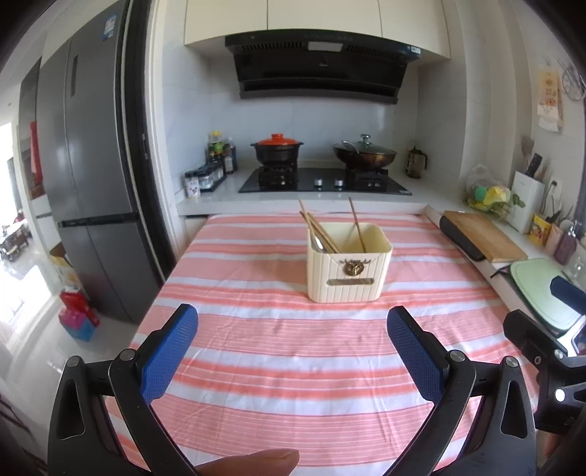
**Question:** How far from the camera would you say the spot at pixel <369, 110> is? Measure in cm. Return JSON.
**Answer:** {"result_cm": 111.2}

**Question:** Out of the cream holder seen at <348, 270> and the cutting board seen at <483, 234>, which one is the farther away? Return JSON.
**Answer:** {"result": "cutting board"}

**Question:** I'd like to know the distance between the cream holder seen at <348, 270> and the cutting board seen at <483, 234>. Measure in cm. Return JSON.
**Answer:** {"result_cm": 54.3}

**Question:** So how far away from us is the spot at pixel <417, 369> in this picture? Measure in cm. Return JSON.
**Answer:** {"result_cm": 7.2}

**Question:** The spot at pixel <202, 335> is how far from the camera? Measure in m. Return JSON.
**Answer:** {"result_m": 0.379}

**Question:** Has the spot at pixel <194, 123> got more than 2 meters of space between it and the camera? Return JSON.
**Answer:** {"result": false}

